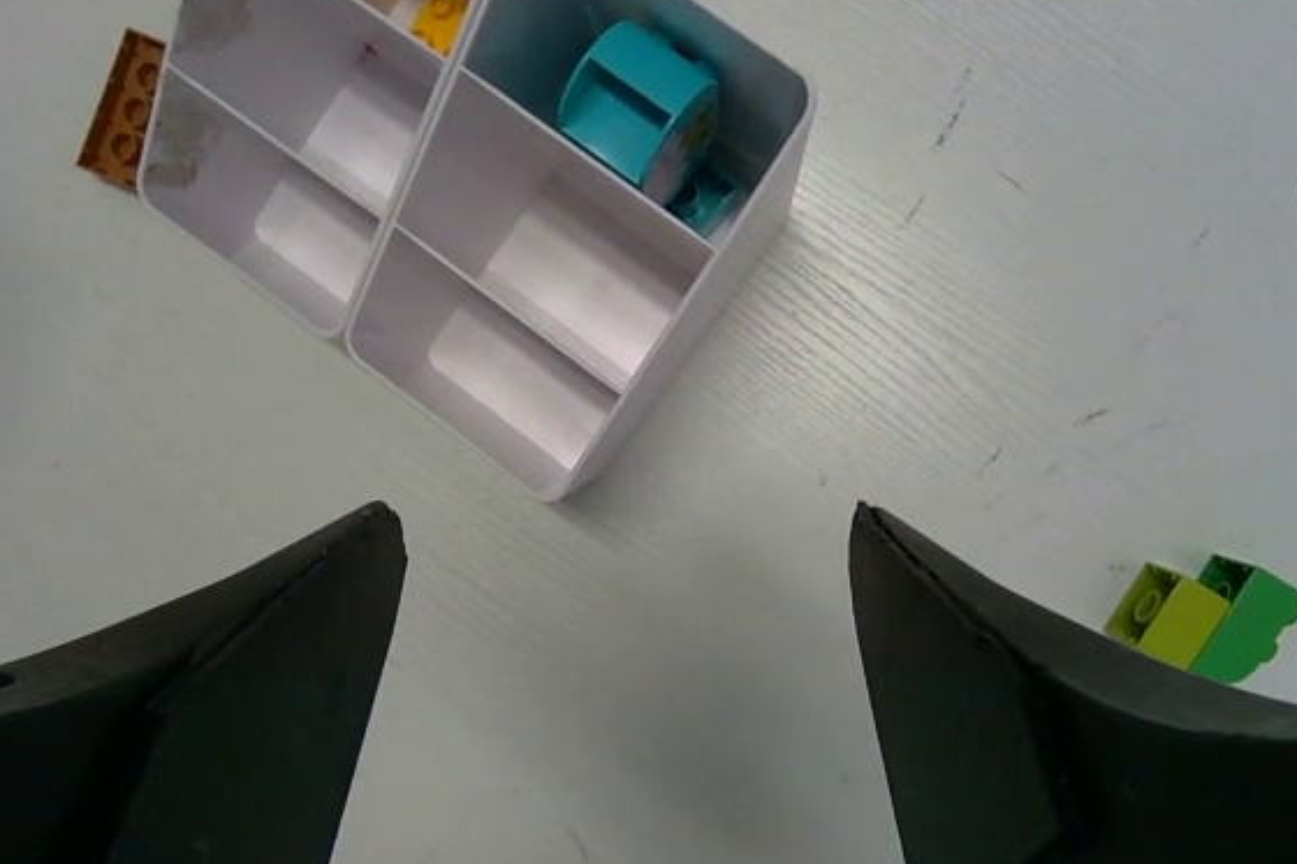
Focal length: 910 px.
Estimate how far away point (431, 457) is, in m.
0.384
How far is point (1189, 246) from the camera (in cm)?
34.8
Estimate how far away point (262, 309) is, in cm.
39.2
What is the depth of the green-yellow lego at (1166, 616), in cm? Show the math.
Actual span ≈ 3.6 cm
Edges: (1129, 592), (1207, 642)
Span in pixels = √((1207 − 1129)² + (642 − 592)²) = 93 px
Distance from the camera = focal length × actual span / span in pixels = 910 × 3.6 / 93 = 35.2 cm
